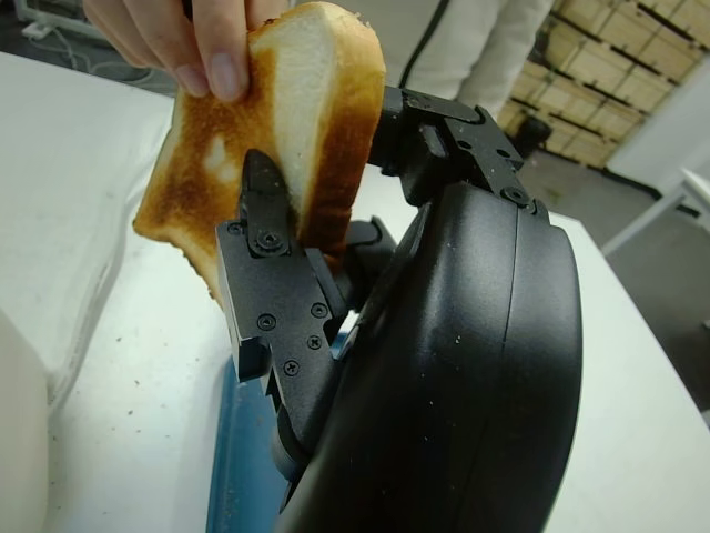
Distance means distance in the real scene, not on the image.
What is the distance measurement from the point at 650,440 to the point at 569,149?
126.30 inches

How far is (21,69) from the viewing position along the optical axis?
1.159ft

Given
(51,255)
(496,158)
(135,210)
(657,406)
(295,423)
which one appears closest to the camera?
(295,423)

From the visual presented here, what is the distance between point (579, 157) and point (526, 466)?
360.5cm

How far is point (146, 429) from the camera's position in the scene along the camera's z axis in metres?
0.19

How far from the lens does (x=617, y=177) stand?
118.49 inches

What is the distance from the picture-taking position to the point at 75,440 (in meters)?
0.17

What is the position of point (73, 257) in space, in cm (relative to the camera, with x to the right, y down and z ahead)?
(-19.5, -0.3, 23.9)

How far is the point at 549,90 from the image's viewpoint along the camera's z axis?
2.47m

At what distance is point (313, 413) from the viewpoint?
6.2 cm

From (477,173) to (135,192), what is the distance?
30.4cm

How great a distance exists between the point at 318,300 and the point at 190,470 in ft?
0.56

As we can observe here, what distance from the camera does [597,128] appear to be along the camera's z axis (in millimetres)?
2678

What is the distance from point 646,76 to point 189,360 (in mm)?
3442

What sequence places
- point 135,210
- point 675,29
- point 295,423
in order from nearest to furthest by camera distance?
point 295,423
point 135,210
point 675,29

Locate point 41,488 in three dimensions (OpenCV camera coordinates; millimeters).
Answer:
(-140, 105, 148)

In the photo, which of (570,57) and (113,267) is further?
(570,57)

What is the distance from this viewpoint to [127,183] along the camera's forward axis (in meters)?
0.30

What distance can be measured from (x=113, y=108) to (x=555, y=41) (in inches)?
116.18

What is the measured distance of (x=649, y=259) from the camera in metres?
2.27

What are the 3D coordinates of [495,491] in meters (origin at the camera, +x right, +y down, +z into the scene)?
(0.022, 0.033, 0.047)

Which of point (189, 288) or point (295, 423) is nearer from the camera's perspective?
point (295, 423)

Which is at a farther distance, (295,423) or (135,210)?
(135,210)
